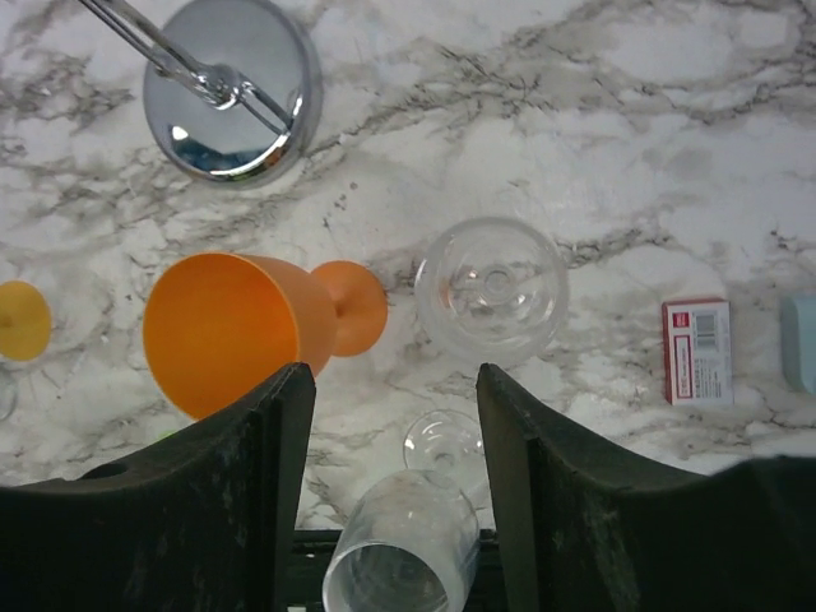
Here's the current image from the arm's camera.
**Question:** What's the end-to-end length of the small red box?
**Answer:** about 7.1 cm

